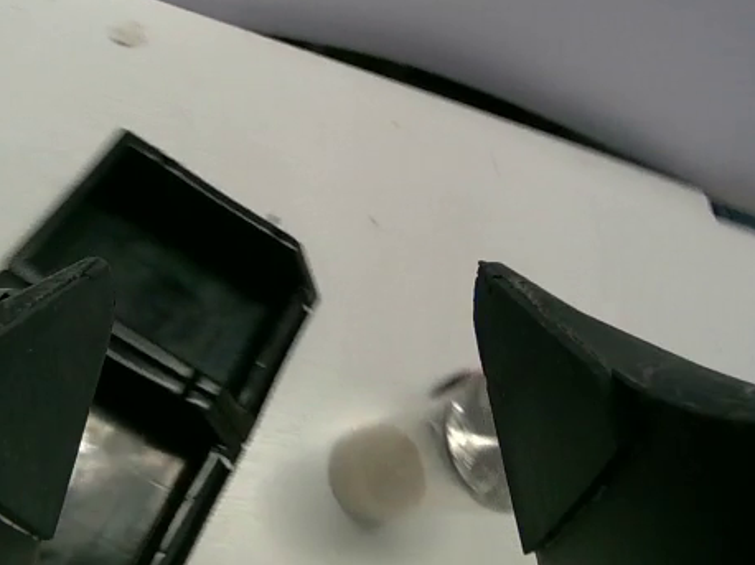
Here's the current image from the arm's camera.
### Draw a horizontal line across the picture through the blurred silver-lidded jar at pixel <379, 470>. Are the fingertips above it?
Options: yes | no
yes

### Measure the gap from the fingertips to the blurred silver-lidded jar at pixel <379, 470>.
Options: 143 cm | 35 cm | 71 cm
35 cm

